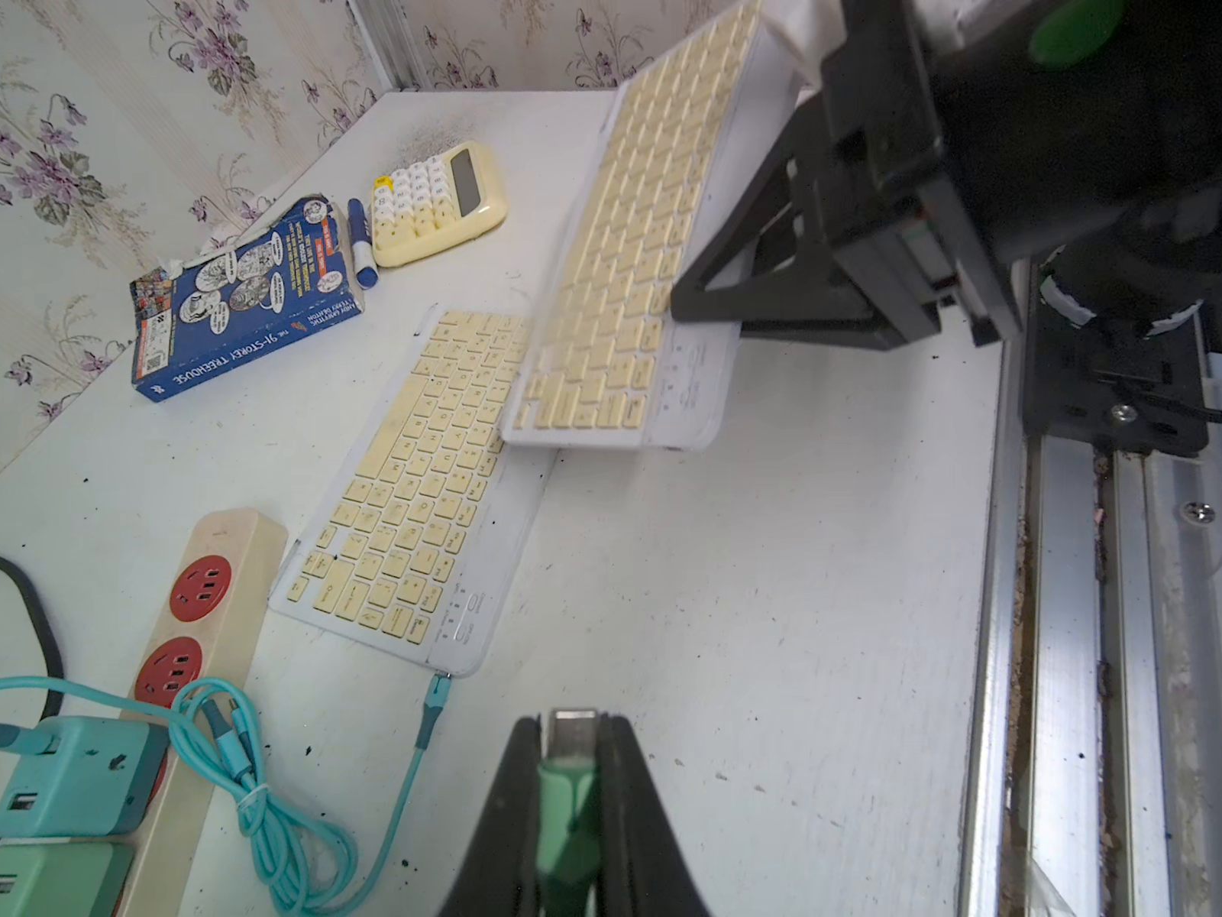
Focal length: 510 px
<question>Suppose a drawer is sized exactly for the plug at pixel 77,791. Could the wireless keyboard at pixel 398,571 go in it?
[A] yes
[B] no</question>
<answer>B</answer>
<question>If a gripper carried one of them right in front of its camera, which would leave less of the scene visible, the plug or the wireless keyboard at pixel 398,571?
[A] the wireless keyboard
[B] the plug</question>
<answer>A</answer>
